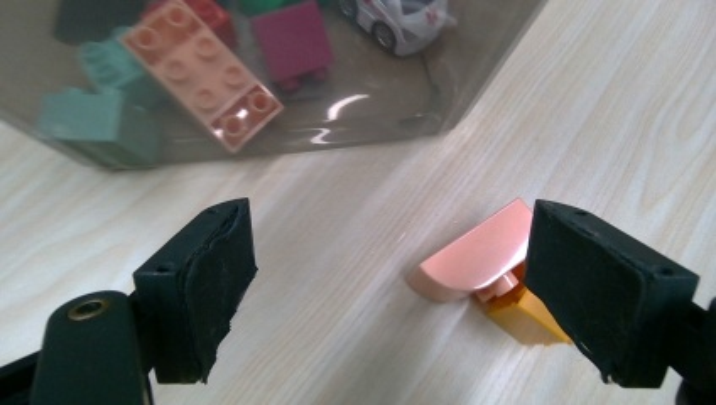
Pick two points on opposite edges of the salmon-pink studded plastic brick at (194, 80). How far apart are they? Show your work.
Actual size ≈ 3.2 cm
Edges: (175, 99), (228, 49)
Apparent size = sqrt((228 - 175)^2 + (99 - 49)^2) = 73 px
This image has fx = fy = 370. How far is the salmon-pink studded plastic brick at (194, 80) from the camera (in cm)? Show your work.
Distance = focal length * actual size / apparent size = 370 * 3.2 / 73 = 16.2 cm
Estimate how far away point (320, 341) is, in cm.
14.7
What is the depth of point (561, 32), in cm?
21.3
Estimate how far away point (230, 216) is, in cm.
8.8
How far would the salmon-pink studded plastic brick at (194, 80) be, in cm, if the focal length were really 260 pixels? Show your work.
Distance = focal length * actual size / apparent size = 260 * 3.2 / 73 = 11.4 cm
